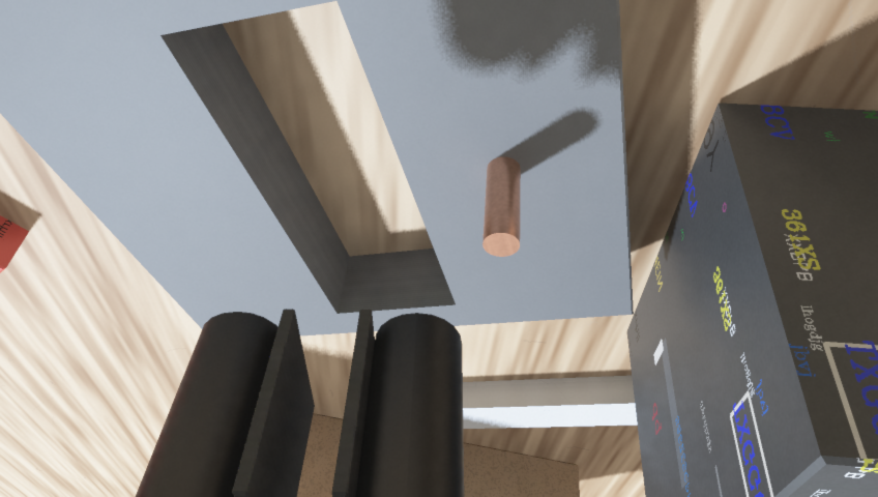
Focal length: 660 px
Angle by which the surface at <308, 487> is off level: 90°
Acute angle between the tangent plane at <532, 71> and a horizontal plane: 0°
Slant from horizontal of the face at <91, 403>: 0°
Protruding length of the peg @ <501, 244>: 2 cm
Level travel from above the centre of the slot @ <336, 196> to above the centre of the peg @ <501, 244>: 4 cm
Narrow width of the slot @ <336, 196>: 3 cm
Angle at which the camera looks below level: 39°
